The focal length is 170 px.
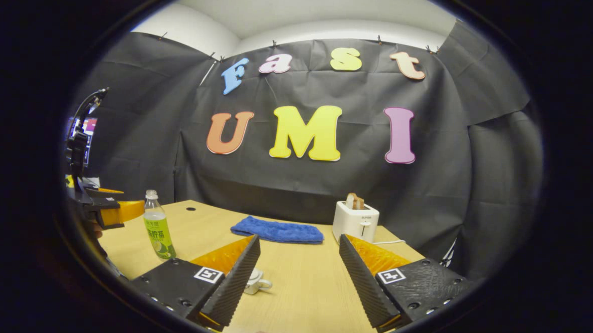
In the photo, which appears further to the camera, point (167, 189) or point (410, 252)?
point (167, 189)

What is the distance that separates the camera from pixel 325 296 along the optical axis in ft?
0.752

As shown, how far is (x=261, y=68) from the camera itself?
935mm

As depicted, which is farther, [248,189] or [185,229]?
[248,189]

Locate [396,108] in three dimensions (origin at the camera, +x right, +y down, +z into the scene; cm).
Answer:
(45.3, -30.9, 61.4)

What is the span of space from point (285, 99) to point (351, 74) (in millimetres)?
394

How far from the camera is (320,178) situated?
704 millimetres

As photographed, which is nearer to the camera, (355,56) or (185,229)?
(185,229)

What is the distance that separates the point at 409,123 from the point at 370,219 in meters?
0.509

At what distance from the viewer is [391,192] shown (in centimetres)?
61.9

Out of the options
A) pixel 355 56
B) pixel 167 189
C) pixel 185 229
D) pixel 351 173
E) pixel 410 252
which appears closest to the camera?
pixel 410 252

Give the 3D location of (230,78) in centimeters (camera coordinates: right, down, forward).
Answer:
(-48.7, -75.1, 100.4)

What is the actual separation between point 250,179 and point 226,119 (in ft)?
1.541

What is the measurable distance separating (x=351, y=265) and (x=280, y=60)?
1223 mm

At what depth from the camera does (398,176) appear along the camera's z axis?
605 millimetres

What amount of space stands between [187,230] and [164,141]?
0.834 metres

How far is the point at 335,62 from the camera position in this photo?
30.80 inches

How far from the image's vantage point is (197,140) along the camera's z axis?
94.2 centimetres

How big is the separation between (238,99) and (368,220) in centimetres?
101.4

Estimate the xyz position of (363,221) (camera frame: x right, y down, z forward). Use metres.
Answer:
(0.203, 0.186, 0.444)

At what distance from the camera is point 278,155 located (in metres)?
0.777

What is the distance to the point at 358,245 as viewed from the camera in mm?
112

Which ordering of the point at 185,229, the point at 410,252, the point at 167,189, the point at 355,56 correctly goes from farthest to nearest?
the point at 167,189 → the point at 355,56 → the point at 185,229 → the point at 410,252
